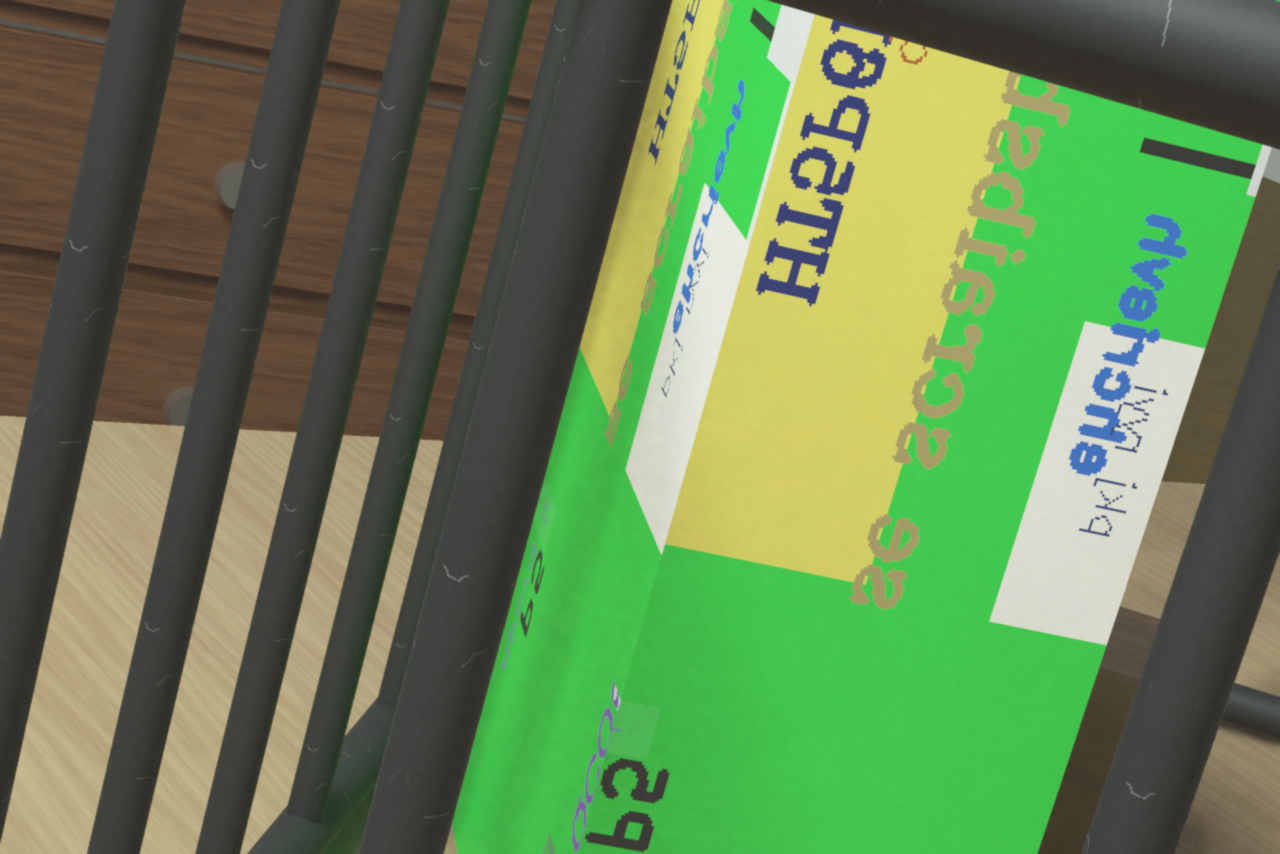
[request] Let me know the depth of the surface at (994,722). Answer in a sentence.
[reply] The distance between the camera and the surface at (994,722) comes out to 36 cm.
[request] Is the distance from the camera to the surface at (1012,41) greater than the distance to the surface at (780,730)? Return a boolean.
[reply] False
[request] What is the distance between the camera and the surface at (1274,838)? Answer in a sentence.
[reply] The estimated depth of the surface at (1274,838) from the camera is 54 cm.
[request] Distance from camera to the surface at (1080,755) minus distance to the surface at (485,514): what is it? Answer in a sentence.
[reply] Seen from the camera, the surface at (1080,755) lies further off than the surface at (485,514) by about 29 cm.
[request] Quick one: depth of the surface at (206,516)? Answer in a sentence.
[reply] The surface at (206,516) is at a depth of 30 cm.
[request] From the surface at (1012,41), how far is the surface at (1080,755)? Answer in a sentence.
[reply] The segment joining the surface at (1012,41) and the surface at (1080,755) has a length of 32 cm.
